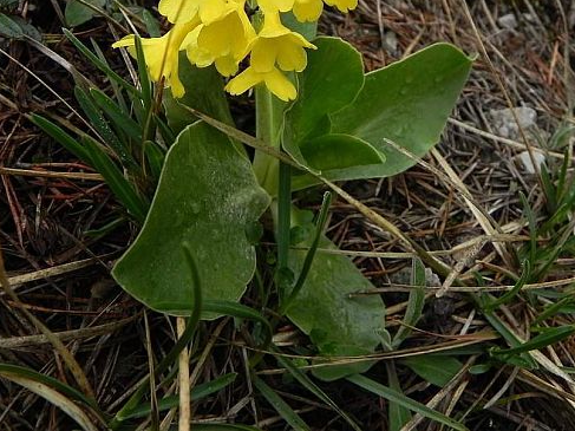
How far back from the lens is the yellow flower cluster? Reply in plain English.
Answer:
The yellow flower cluster lies at roughly 24.4 cm from the camera.
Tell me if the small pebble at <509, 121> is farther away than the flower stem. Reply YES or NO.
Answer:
YES
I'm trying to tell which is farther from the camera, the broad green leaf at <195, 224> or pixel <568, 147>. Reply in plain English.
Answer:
As for the broad green leaf at <195, 224> and pixel <568, 147>, the farther away is pixel <568, 147>.
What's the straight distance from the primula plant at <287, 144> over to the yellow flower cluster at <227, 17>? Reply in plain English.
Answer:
The Euclidean distance from the primula plant at <287, 144> to the yellow flower cluster at <227, 17> measures 3.6 cm.
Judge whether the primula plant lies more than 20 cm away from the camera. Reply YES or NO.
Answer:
YES
